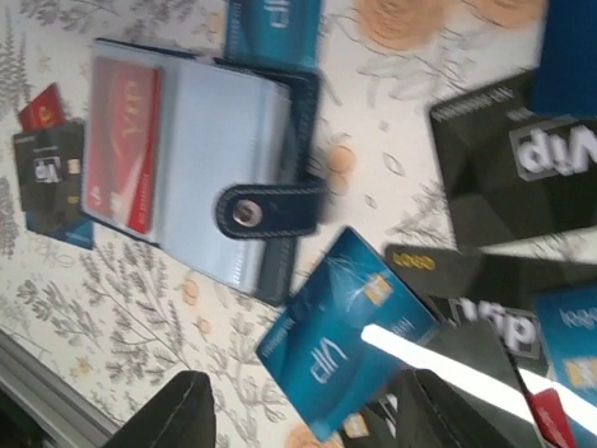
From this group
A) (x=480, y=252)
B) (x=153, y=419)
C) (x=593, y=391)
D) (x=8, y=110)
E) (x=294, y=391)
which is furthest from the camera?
(x=8, y=110)

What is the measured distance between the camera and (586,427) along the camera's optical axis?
173 millimetres

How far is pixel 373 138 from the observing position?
20.9 cm

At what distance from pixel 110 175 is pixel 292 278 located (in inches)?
4.84

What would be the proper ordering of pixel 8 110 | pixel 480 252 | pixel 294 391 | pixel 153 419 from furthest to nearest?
pixel 8 110, pixel 294 391, pixel 480 252, pixel 153 419

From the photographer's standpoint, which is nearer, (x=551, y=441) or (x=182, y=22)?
(x=551, y=441)

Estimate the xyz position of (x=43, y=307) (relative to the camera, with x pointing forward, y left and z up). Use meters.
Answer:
(0.388, 0.180, -0.059)

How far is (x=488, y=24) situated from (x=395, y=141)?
51 millimetres

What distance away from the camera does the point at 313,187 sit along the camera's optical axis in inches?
8.46

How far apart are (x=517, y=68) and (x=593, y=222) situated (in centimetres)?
5.4

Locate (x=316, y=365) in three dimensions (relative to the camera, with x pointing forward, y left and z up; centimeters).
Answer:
(24.1, -0.8, -6.2)

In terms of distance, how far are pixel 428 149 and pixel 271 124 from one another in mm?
64

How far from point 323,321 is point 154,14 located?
17.6 centimetres

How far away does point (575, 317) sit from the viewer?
17.1cm

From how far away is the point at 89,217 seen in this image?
31.7 cm

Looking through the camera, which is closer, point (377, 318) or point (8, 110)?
point (377, 318)

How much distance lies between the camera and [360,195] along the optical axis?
0.217m

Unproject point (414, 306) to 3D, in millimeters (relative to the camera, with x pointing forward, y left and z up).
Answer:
(207, -44, -31)

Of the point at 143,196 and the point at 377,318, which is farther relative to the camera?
the point at 143,196

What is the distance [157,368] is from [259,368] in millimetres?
82

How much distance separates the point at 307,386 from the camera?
246mm

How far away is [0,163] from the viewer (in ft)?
1.315

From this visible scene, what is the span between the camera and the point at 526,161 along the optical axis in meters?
0.174
